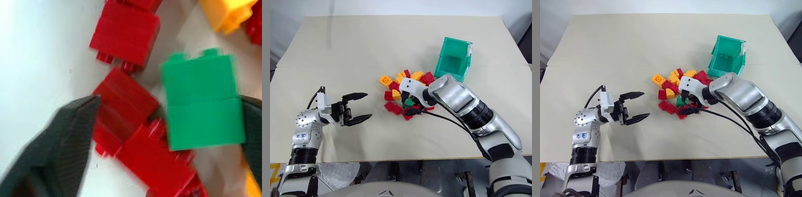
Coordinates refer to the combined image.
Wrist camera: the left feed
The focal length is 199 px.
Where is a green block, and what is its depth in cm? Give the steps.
Position in the image: (203, 100)
Edges: (197, 56), (207, 146)
Size in pixels = sqrt((207 - 197)**2 + (146 - 56)**2) = 91 px
Actual size ~ 3.9 cm
Distance from the camera = focal length * actual size / size in pixels = 199 * 3.9 / 91 = 8.5 cm
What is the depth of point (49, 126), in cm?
6.8
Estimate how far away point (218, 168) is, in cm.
10.2
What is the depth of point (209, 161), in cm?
10.4
